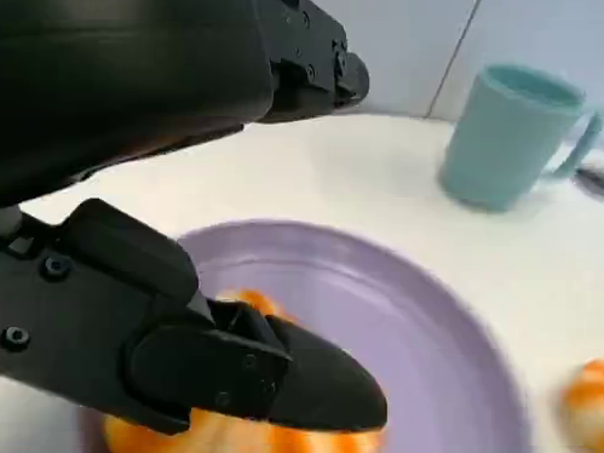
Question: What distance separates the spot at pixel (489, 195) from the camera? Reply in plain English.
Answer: Depth: 35.2 cm.

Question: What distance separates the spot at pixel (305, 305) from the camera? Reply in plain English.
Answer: Depth: 25.1 cm.

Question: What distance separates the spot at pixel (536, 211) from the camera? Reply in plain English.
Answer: Depth: 38.1 cm.

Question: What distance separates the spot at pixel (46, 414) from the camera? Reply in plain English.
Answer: Depth: 19.2 cm.

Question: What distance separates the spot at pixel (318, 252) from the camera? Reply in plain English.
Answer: Depth: 26.8 cm.

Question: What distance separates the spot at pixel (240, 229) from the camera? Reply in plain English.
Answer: Depth: 25.8 cm.

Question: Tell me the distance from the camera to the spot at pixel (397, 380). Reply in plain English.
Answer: 23.3 cm, roughly.

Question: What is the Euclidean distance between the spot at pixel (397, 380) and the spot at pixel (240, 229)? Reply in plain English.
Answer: Roughly 11.2 cm.

